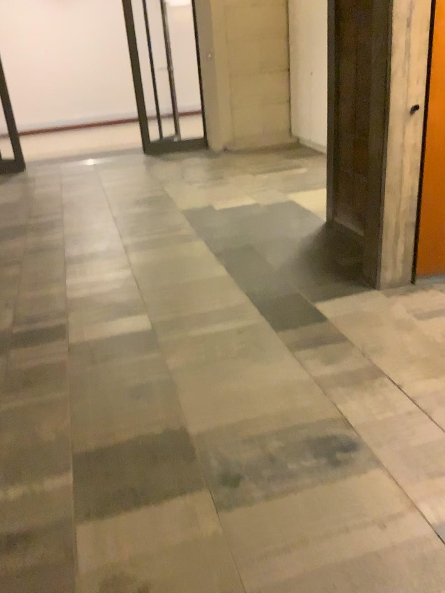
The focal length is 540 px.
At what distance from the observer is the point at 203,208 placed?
15.9 ft

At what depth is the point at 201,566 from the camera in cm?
159

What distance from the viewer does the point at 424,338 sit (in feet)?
8.70

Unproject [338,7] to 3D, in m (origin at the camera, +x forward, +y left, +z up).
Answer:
(3.59, -0.76, 1.90)

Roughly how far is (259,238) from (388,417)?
7.11ft

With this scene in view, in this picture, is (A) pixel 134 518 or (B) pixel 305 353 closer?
(A) pixel 134 518

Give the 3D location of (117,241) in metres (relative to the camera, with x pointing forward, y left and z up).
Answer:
(4.23, 0.82, 0.43)

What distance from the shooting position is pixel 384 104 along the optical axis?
107 inches

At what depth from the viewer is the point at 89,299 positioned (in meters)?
3.37

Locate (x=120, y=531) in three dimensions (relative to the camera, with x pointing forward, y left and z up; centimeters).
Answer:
(172, 33, -74)

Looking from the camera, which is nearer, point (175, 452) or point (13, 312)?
point (175, 452)

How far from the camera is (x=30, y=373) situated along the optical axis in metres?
2.62

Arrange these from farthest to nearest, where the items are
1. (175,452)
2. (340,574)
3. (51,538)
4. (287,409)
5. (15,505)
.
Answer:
(287,409), (175,452), (15,505), (51,538), (340,574)

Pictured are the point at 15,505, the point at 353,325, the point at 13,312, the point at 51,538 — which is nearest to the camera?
the point at 51,538

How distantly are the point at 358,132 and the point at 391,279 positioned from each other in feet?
3.80

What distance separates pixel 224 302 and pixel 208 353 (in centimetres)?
57

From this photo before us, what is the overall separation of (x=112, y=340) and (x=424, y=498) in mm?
1714

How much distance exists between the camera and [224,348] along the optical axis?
8.82ft

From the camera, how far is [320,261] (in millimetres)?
3616

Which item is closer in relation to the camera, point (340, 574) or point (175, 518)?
point (340, 574)

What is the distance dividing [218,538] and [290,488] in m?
0.31

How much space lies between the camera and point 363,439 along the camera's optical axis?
6.65 ft

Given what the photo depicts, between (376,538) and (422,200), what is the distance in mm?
1926
